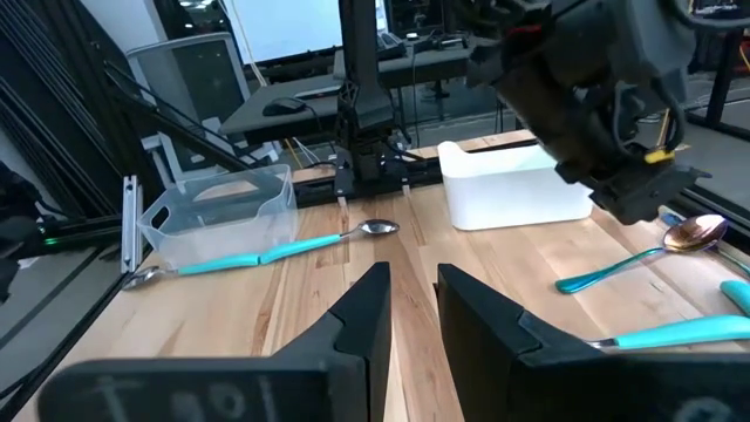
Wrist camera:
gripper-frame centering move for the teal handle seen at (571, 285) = Right: 17.8 centimetres, then down: 14.8 centimetres.
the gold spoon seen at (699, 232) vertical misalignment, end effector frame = Down: 10.4 centimetres.
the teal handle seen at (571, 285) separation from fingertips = 32.8 centimetres.
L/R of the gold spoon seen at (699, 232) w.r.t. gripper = Right.
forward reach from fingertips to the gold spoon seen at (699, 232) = 26.4 centimetres.
